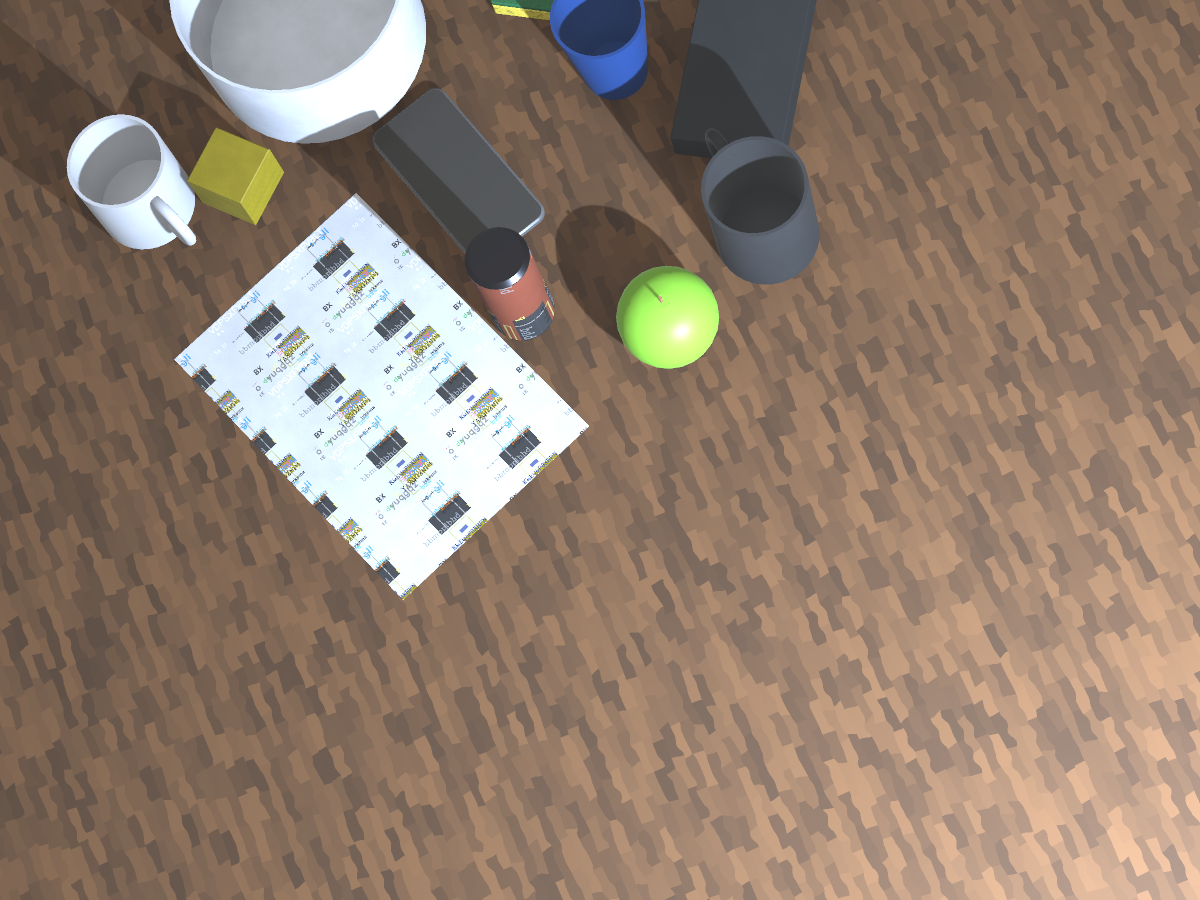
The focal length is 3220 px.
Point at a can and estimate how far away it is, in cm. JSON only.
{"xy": [509, 283], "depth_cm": 256.4}
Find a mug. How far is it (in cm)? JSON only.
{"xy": [759, 208], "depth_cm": 268.9}
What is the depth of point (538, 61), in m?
2.76
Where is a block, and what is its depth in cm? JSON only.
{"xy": [235, 176], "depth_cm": 271.3}
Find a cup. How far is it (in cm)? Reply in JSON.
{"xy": [604, 43], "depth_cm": 275.3}
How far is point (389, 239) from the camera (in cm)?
273.4
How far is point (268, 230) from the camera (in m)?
2.75
